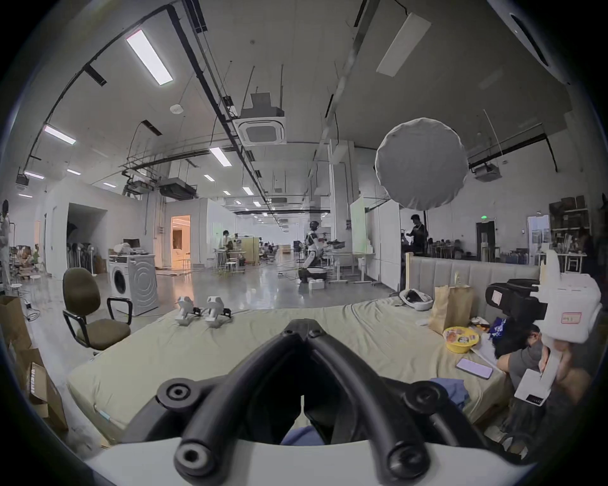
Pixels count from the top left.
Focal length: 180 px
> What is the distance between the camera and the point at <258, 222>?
284.0 in.
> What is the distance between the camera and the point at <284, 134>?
129.9 in.
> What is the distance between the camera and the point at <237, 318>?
42.2 in.
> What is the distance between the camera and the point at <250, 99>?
156.5 in.
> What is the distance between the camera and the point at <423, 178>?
47.8 in.
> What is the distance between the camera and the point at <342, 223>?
243.7 in.
